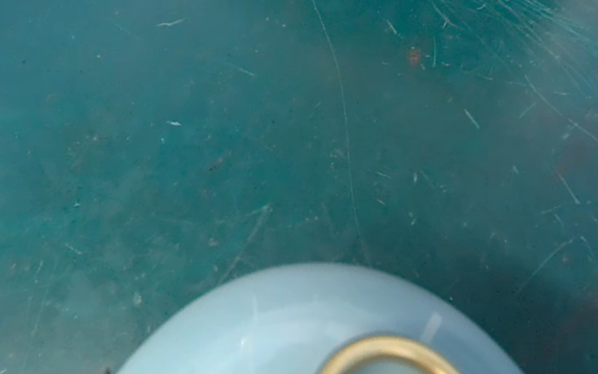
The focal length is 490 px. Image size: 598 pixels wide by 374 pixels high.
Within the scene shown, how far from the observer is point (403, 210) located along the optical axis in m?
0.18

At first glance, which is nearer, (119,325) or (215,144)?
(119,325)

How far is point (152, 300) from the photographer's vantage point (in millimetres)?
176

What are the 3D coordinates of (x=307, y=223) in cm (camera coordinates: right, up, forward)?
(0.3, -1.1, 18.1)

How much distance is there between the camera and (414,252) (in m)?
0.17

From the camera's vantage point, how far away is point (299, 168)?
191 mm

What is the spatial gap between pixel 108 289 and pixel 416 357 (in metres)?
0.14

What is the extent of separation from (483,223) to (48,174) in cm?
16.9

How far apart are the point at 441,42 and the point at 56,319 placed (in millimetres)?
180

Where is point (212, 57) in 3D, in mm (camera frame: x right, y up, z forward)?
(-39, 55, 219)

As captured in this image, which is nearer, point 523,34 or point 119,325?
point 119,325

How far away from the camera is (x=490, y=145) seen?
186 mm

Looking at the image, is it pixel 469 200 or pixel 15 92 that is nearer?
pixel 469 200

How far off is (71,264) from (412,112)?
140 millimetres

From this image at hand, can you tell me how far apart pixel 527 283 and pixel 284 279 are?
11.1 cm

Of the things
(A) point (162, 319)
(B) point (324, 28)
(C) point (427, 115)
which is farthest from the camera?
(B) point (324, 28)

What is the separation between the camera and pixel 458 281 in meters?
0.17

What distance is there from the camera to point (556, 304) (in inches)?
6.34

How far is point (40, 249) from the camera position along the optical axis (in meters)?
0.19

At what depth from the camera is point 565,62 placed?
0.20 m

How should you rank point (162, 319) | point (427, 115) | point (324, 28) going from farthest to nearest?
point (324, 28), point (427, 115), point (162, 319)

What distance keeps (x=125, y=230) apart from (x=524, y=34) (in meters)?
0.18

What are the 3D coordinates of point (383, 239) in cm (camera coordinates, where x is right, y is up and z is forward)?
(3.0, -1.6, 17.6)
